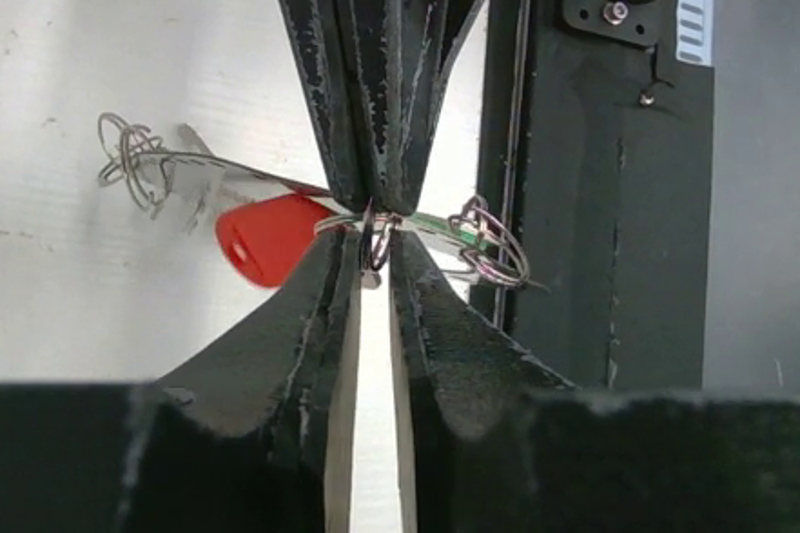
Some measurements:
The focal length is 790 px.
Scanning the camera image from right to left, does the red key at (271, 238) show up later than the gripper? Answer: yes
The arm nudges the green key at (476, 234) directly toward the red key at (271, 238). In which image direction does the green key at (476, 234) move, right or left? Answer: left
